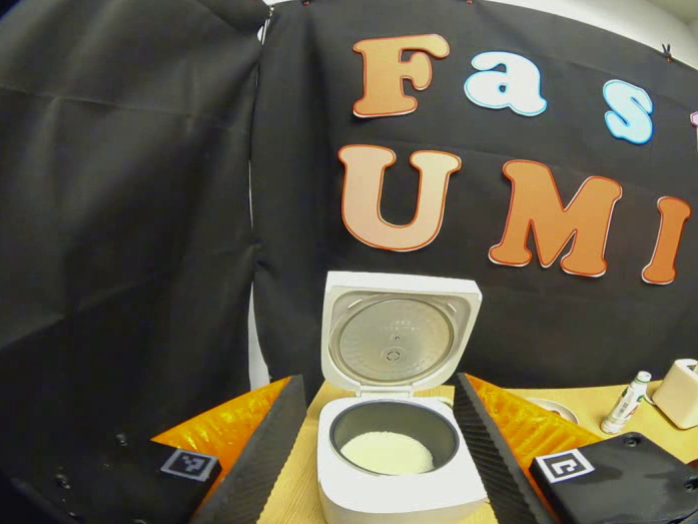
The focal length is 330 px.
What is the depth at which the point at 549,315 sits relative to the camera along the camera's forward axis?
2.423ft

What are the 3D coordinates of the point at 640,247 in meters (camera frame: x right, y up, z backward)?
(0.815, 0.034, -0.624)

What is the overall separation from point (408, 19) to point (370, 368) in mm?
1070

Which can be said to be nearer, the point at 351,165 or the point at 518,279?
the point at 518,279

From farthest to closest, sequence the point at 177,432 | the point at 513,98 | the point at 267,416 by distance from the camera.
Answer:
1. the point at 513,98
2. the point at 267,416
3. the point at 177,432

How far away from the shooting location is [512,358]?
0.79 metres

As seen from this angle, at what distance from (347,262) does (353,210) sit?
0.16 meters

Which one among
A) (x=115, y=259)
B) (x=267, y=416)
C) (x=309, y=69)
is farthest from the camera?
(x=309, y=69)

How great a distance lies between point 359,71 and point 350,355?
0.84 metres

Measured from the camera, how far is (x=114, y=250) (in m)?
0.48

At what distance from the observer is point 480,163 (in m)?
0.72

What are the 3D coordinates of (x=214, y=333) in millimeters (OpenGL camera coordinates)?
(-384, -230, -837)

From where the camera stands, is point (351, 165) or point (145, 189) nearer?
point (145, 189)

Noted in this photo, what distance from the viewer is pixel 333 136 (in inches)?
33.13

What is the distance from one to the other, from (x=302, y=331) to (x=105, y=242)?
72.4 centimetres

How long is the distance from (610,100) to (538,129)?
0.974 ft

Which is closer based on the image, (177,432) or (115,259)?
(177,432)

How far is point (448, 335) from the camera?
487mm

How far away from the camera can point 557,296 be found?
72.4 centimetres

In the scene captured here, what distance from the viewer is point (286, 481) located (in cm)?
44.0

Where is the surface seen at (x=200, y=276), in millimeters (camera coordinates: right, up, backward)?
(-384, -44, -766)

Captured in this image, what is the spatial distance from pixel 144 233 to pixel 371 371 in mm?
529

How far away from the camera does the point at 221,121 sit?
73.7 cm
